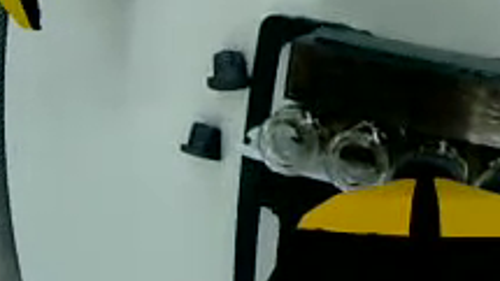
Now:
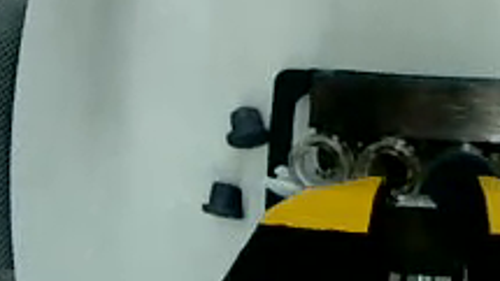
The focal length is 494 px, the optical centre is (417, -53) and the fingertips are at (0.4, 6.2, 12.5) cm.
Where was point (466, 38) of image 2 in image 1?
[472, 9]
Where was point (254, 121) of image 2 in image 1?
[237, 66]
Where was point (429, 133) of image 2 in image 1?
[407, 123]
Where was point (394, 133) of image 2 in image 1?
[370, 118]
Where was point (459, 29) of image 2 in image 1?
out of view
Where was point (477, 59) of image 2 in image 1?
[481, 33]
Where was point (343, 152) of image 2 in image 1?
[314, 134]
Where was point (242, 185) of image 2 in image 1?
[222, 126]
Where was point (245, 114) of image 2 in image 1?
[228, 58]
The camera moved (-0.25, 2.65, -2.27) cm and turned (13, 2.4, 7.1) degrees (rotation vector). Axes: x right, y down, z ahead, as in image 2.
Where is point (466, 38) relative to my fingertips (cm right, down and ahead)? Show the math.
In image 1: (472, 9)
Lens distortion: small
With the camera's turn undone = (472, 9) rotated by (-13, -2.4, -7.1) degrees = (468, 121)
Disparity in y = 121 − 38 = 83 px
Pixels from centre = 121 − (-53) = 174 px
Depth = (focal length × move down − pixels from centre × move ahead) / disparity = (494 × 2.65 − 174 × (-2.27)) / 83 = (1309.1 − (-394.98)) / 83 = 1704.08 / 83 = 20.5 cm
Right of the camera = (x − centre x) × depth / focal length = (466 − 417) × 20.5 / 494 = 2.0 cm
Down from the camera = (y − centre y) × depth / focal length = (38 − (-53)) × 20.5 / 494 = 3.8 cm
From the fingertips = (right, down, depth) − fingertips = (2.0, 3.8, 20.5) − (0.4, 6.2, 12.5) = (1.6, -2.4, 8.0) cm
Between the fingers? no
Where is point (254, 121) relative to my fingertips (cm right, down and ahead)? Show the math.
In image 1: (237, 66)
Lens distortion: significant, but it mostly cancels in the depth
With the camera's turn undone = (237, 66) rotated by (-13, -2.4, -7.1) degrees = (220, 223)
Disparity in y = 223 − 121 = 102 px
Pixels from centre = 223 − (-53) = 276 px
Depth = (focal length × move down − pixels from centre × move ahead) / disparity = (494 × 2.65 − 276 × (-2.27)) / 102 = (1309.1 − (-626.52)) / 102 = 1935.62 / 102 = 19.0 cm
Right of the camera ≈ -6.8 cm
Down from the camera ≈ 7.3 cm
From the fingertips = (right, down, depth) − fingertips = (-6.8, 7.3, 19.0) − (0.4, 6.2, 12.5) = (-7.2, 1.1, 6.5) cm
Between the fingers? no
